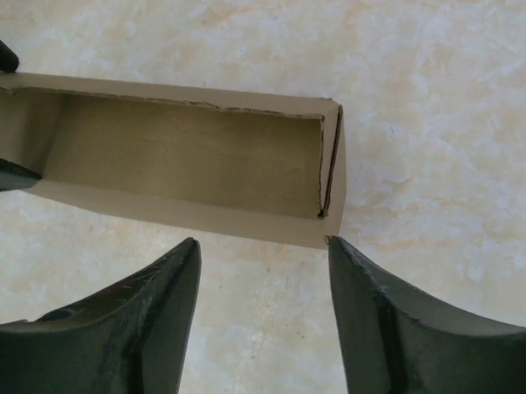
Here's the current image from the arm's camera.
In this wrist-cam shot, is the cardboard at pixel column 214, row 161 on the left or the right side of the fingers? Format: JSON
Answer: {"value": "left"}
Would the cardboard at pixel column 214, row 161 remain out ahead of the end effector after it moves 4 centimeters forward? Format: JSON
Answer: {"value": true}
